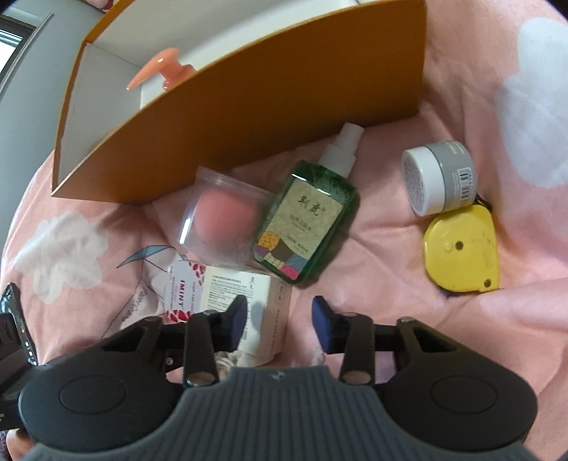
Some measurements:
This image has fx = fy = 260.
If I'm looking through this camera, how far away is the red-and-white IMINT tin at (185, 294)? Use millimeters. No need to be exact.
about 226 mm
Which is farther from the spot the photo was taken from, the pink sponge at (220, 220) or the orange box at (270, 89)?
the pink sponge
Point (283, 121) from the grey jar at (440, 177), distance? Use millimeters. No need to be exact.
about 99 mm
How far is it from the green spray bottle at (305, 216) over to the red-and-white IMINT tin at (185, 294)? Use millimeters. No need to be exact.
about 136 mm
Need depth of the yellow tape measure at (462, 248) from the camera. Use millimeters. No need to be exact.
about 129 mm
